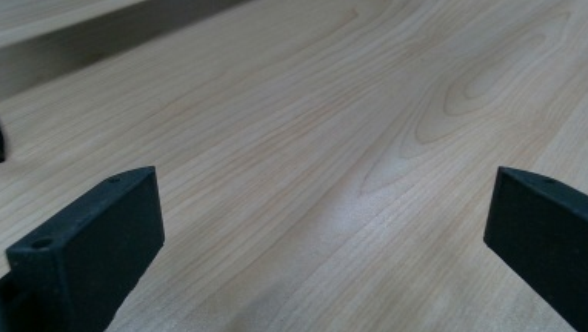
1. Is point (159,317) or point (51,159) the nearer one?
Point (159,317).
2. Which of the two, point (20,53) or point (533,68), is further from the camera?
Point (20,53).
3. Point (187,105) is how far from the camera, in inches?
7.0 inches.
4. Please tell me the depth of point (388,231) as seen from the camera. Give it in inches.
4.8 inches.
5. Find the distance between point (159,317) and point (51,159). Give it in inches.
3.9 inches.
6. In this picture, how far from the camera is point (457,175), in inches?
5.5 inches.
